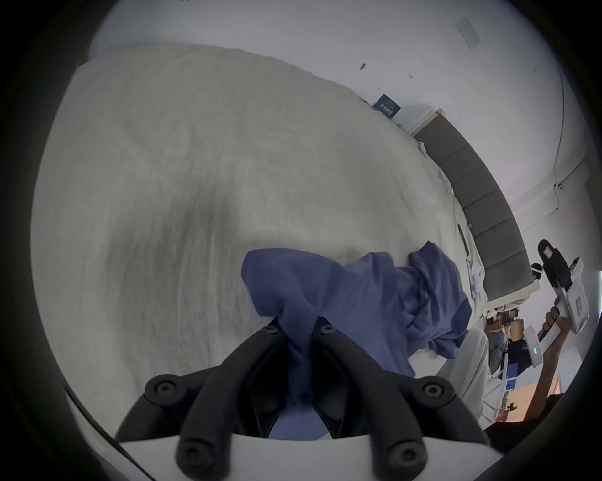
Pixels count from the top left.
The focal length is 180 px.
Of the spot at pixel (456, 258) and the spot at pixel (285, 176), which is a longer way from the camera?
The more distant is the spot at pixel (456, 258).
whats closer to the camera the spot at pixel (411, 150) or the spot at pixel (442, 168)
The spot at pixel (411, 150) is closer to the camera.
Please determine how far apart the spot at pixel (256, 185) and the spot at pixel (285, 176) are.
Approximately 4.0 centimeters.
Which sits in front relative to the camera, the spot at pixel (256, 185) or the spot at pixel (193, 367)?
The spot at pixel (193, 367) is nearer.
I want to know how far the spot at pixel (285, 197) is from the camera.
18.4 centimeters.
